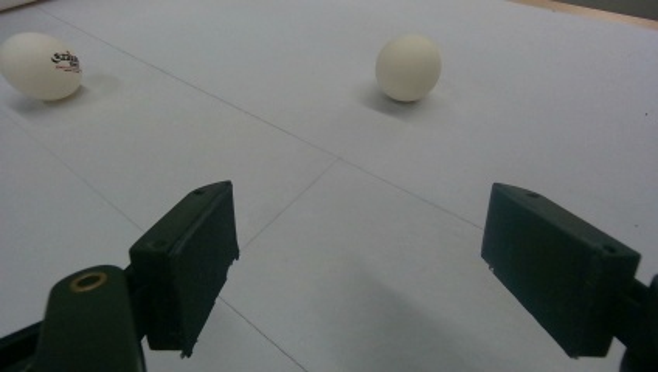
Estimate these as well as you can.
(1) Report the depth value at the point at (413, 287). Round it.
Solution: about 5 in
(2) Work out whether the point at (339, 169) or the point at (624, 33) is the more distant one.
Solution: the point at (624, 33)
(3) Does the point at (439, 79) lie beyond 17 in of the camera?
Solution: no
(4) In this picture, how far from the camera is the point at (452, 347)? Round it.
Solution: about 5 in
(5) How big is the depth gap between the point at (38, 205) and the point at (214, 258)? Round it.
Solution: about 3 in
